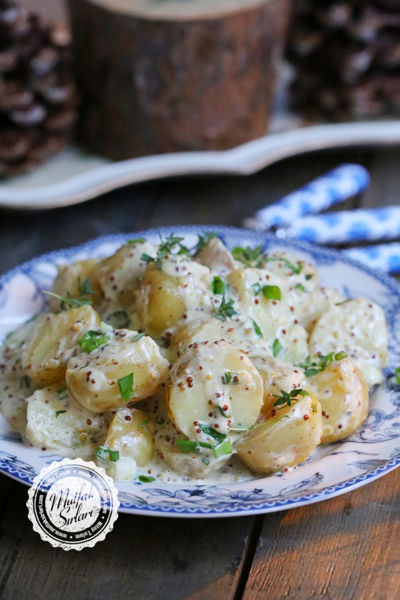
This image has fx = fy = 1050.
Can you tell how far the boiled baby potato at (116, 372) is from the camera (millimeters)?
~486 millimeters
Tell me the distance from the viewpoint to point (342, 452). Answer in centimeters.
~50 centimeters
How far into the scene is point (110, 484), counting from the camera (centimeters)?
~47 centimeters
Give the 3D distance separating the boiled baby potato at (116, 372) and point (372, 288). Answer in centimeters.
~19 centimeters
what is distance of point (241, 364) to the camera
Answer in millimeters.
~482 millimeters
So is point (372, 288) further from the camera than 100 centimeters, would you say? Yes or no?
no
